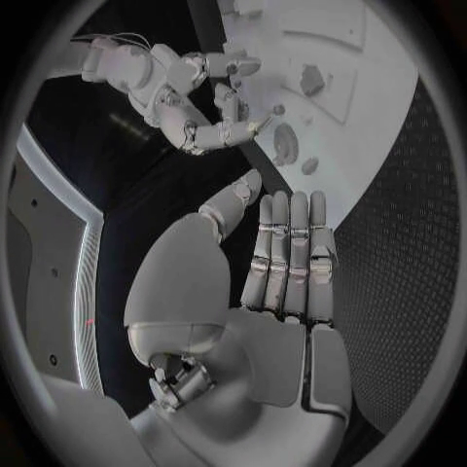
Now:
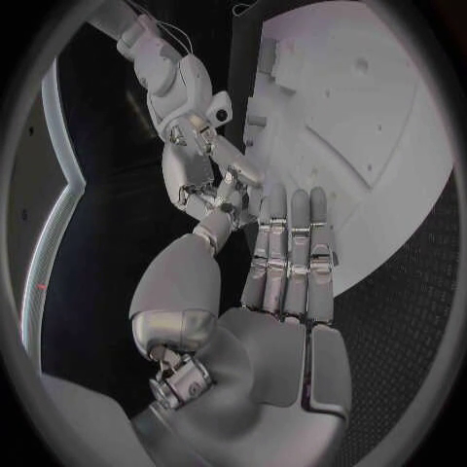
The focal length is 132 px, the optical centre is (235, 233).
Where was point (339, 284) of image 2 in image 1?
[367, 170]
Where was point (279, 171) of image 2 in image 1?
[274, 90]
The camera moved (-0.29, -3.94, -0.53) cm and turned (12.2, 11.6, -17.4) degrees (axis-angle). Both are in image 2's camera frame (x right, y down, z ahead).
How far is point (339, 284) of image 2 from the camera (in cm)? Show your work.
In image 1: (367, 170)
Lens distortion: too large to triangulate
Depth: about 12.6 cm
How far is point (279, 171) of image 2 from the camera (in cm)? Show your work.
In image 1: (274, 90)
Lens distortion: too large to triangulate
Depth: about 22.2 cm
